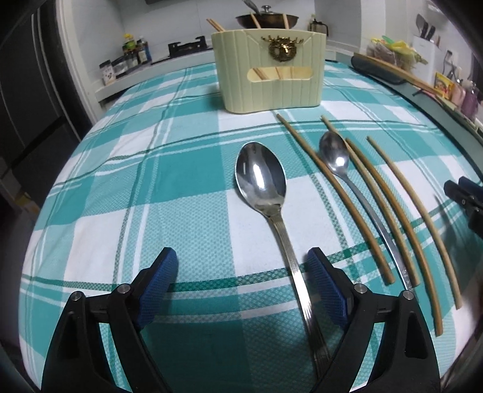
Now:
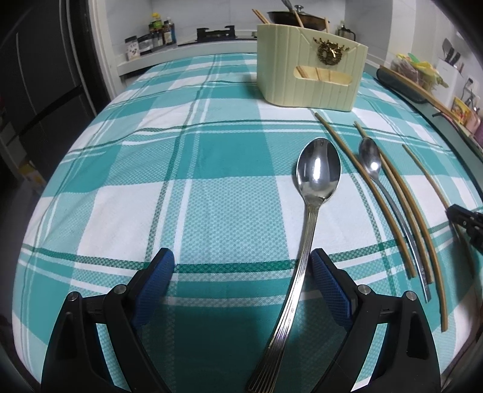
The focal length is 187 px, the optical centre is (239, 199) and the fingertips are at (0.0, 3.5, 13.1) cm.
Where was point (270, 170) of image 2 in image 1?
[221, 184]
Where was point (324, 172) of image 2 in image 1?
[268, 179]
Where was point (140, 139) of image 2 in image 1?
[110, 168]
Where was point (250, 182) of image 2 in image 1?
[201, 200]
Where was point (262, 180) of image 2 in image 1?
[212, 197]
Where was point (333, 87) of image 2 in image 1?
[293, 84]
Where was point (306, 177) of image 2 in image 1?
[250, 188]
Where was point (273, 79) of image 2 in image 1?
[229, 87]
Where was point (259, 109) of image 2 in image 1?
[218, 120]
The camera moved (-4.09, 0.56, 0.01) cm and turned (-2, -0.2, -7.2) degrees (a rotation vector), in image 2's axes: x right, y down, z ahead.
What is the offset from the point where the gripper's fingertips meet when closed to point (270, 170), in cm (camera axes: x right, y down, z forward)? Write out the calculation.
Same point in image 1: (221, 184)
Lens distortion: small
Without the rotation = (221, 184) rotated by (2, 0.2, 7.2) degrees = (224, 175)
Disparity in x = 224 - 270 = -46 px
Pixels from centre = 224 - 239 = -15 px
Depth = (focal length * move right - pixels from centre * move ahead) / disparity = (187 * (-4.09) - (-15) * 0.01) / (-46) = (-764.83 - (-0.15)) / (-46) = -764.68 / (-46) = 16.6 cm
Right of the camera = (x - centre x) * depth / focal length = (270 - 239) * 16.6 / 187 = 2.8 cm
Down from the camera = (y - centre y) * depth / focal length = (170 - 199) * 16.6 / 187 = -2.6 cm
From the fingertips = (right, down, depth) - fingertips = (2.8, -2.6, 16.6) - (0.0, 3.5, 13.1) = (2.8, -6.1, 3.5) cm
Between the fingers? no
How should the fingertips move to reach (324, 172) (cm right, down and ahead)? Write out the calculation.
Same point in image 1: (268, 179)
Lens distortion: too large to triangulate
Depth: about 14.2 cm
Right of the camera: about 7.1 cm
Down from the camera: about -2.3 cm
From the fingertips = (right, down, depth) - fingertips = (7.1, -2.3, 14.2) - (0.0, 3.5, 13.1) = (7.1, -5.8, 1.1) cm
Between the fingers? no
